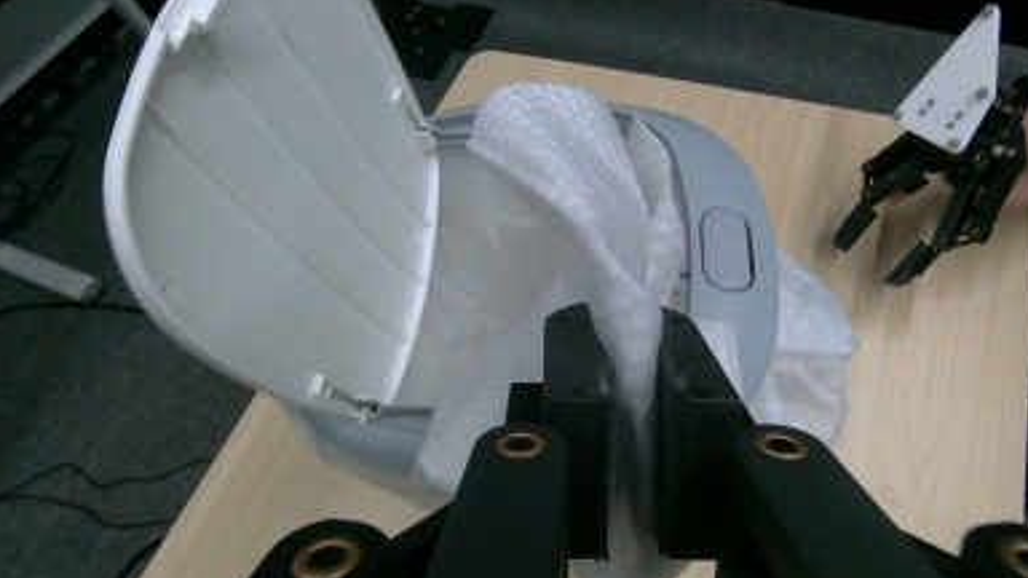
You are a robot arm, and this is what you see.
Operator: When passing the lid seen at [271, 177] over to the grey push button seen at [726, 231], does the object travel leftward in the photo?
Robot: no
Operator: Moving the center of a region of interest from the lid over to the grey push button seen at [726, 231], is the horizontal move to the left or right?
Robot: right
